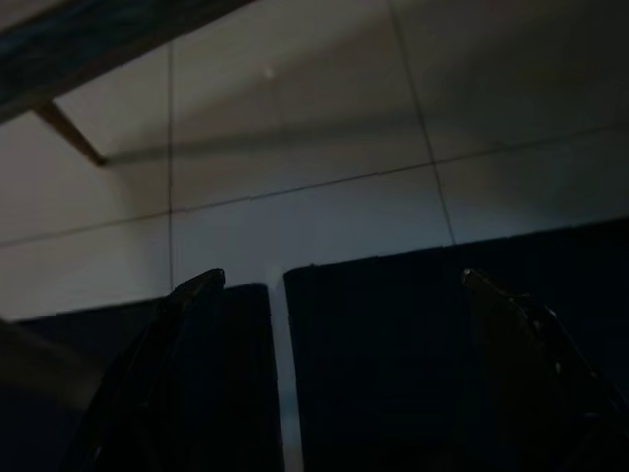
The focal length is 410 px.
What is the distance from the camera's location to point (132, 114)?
833mm

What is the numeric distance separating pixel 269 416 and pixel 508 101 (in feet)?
2.375

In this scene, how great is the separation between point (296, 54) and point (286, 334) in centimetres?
55.9

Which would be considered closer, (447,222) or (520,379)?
(520,379)

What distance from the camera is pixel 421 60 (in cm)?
81.9

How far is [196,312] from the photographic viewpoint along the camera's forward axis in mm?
91

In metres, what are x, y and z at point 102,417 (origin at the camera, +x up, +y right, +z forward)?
(-0.030, -0.035, 0.067)

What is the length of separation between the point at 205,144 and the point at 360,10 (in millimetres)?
430

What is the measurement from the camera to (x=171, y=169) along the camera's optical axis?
792mm

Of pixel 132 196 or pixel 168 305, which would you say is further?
pixel 132 196

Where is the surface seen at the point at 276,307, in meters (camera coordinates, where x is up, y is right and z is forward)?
(-0.113, -0.060, 0.647)

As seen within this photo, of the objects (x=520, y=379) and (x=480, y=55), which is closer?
(x=520, y=379)

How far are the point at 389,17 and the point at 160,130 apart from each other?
0.526 m

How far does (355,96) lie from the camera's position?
80.2 cm

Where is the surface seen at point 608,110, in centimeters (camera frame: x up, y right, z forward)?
(25.0, 58.5, 80.4)

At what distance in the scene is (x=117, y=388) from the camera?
0.071 m

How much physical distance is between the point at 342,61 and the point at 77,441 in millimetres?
855

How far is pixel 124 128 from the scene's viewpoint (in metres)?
0.826

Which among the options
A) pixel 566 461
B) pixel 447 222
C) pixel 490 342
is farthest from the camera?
pixel 447 222

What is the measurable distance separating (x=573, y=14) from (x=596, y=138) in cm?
27.1

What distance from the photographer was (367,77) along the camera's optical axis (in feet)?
2.664

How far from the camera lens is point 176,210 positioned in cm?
76.2

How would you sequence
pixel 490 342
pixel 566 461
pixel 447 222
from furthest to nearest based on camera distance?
pixel 447 222 > pixel 490 342 > pixel 566 461
